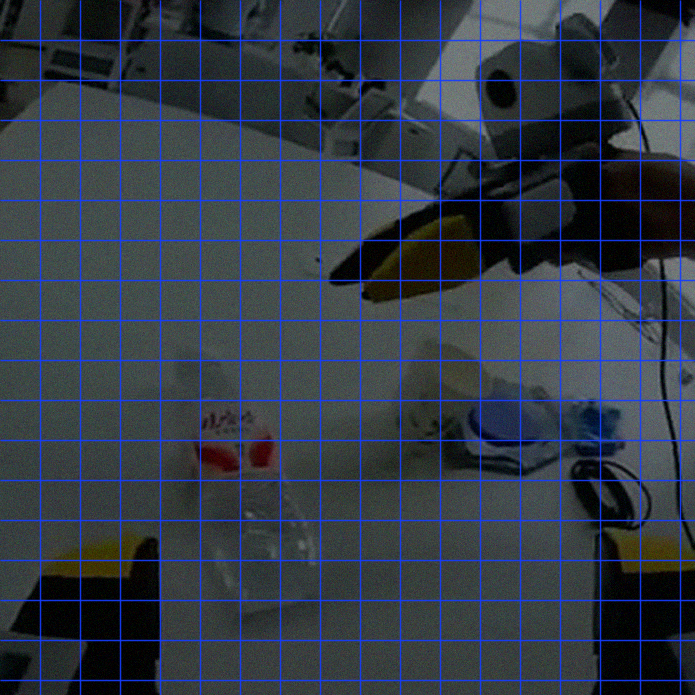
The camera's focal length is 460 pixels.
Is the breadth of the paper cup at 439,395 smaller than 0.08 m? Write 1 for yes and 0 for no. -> 1
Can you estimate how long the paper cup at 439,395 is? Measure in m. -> 0.090 m.
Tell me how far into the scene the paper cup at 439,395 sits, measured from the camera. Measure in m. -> 0.349 m.
